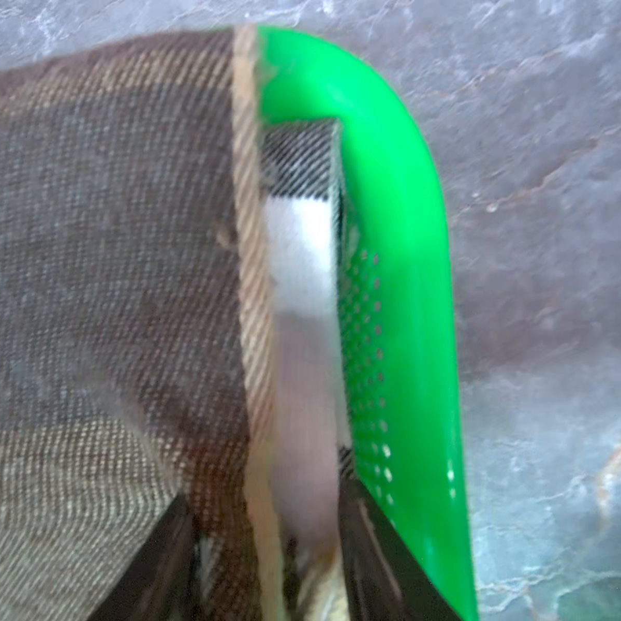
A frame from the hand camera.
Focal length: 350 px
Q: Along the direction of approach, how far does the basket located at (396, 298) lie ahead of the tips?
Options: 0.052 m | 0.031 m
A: 0.031 m
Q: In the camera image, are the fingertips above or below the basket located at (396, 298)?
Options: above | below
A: below
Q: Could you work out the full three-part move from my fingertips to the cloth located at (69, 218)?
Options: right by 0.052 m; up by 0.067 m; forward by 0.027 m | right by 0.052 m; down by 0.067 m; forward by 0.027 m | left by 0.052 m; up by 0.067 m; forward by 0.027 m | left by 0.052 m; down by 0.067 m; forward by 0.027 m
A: left by 0.052 m; up by 0.067 m; forward by 0.027 m
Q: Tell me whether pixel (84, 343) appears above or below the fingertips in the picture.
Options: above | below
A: above
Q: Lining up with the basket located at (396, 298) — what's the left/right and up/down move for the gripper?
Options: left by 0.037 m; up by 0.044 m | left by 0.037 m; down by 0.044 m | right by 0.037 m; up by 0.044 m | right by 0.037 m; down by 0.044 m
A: right by 0.037 m; up by 0.044 m
